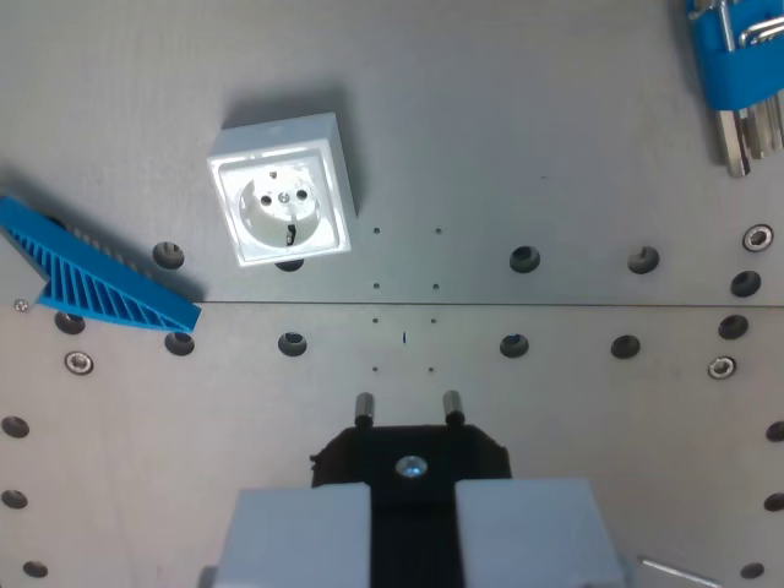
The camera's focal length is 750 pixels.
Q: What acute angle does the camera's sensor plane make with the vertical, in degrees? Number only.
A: 62
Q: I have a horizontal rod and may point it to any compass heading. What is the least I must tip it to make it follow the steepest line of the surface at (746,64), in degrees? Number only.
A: 9
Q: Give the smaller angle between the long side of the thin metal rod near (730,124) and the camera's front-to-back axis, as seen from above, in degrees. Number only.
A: 21
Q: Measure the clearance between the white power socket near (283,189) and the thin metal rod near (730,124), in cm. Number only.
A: 19.5
